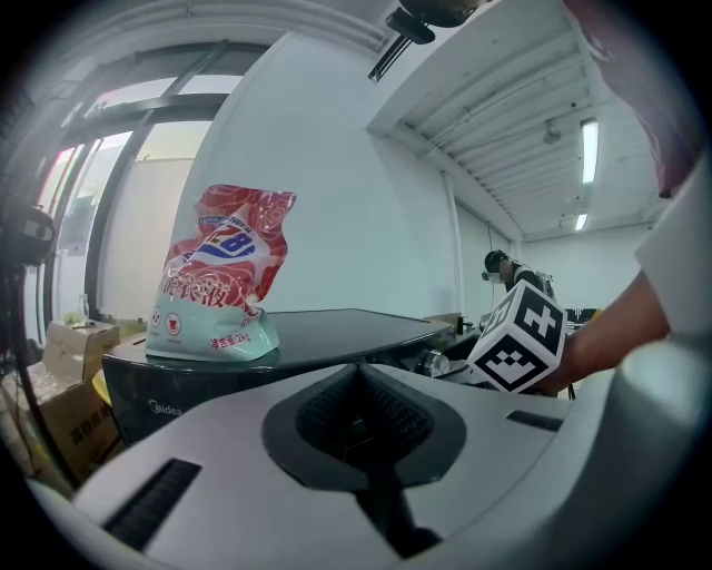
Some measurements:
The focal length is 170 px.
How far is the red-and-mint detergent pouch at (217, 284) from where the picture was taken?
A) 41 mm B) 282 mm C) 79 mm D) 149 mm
D)
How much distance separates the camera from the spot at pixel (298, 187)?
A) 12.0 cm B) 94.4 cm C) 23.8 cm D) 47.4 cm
B)
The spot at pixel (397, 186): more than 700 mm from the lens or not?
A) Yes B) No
A)
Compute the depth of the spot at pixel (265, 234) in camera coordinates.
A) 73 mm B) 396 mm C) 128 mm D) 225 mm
D)
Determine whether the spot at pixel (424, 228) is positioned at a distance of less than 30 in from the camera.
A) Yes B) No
B)
